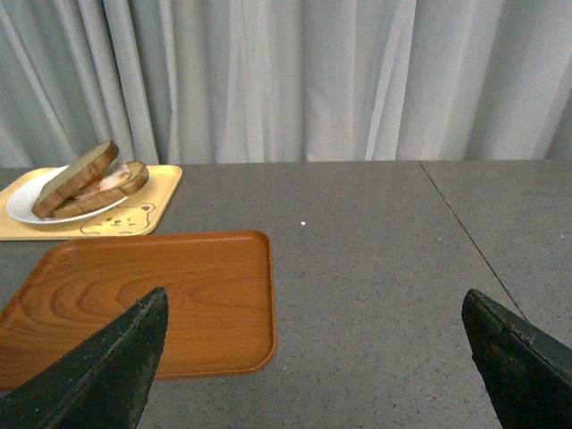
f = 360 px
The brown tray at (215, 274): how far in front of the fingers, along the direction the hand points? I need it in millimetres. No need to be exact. 281 millimeters.
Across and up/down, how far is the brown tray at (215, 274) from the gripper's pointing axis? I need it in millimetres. 99 millimeters left, 220 millimeters down.
